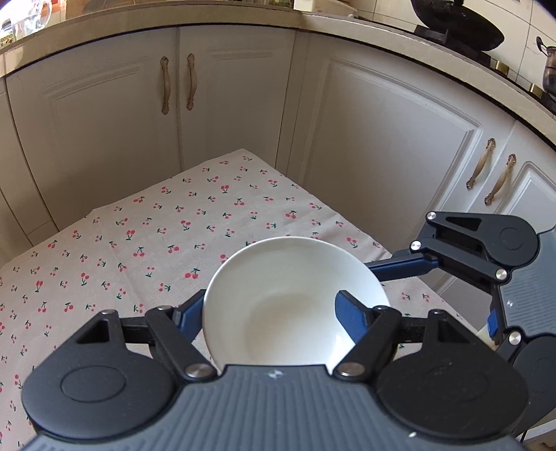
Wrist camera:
Point to a bowl.
Answer:
(295, 302)
Estimate the distance that separates the spot at (484, 304) and the spot at (345, 128).
Answer:
66.0 cm
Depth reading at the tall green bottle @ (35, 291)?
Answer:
not in frame
How far from the camera would you say the spot at (285, 42) is?
Answer:
60.4 cm
